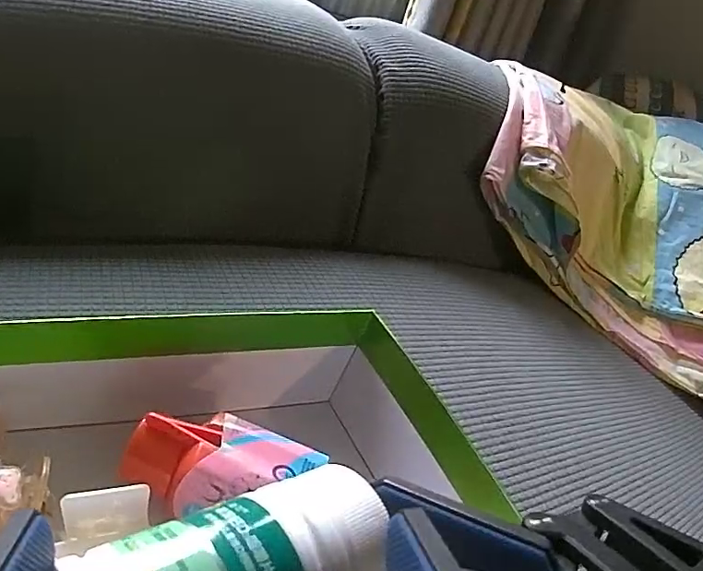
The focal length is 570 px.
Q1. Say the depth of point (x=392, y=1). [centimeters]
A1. 132.3

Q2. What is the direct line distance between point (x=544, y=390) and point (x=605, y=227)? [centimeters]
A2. 36.2

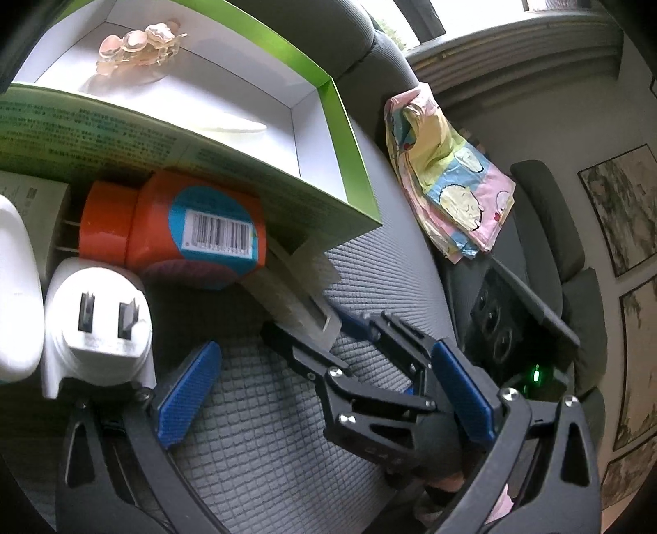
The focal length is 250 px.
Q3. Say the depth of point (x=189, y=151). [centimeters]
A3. 8.1

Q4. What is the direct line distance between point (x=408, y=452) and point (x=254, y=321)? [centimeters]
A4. 11.3

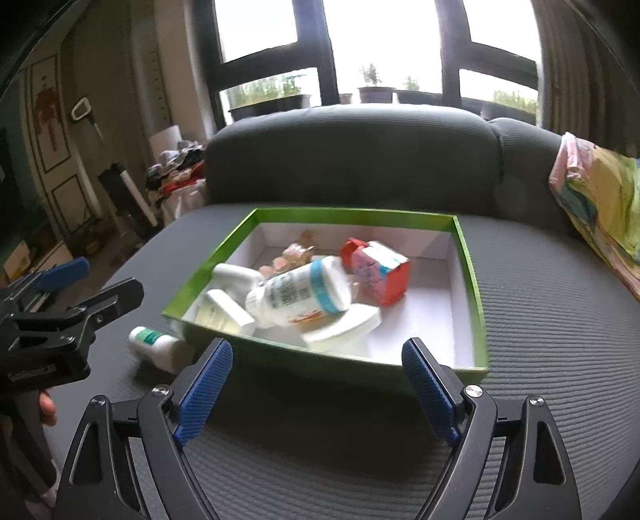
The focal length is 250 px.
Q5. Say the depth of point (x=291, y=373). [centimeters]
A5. 19.2

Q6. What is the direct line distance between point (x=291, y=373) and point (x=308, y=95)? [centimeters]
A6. 129.5

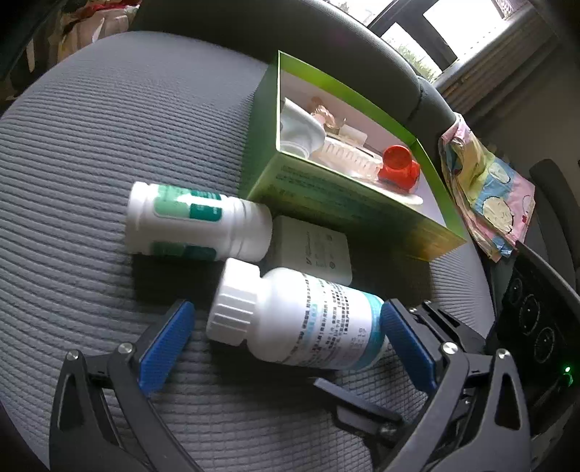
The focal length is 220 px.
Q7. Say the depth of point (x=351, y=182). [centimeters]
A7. 12.8

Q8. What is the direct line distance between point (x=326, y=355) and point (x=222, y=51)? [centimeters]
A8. 45.5

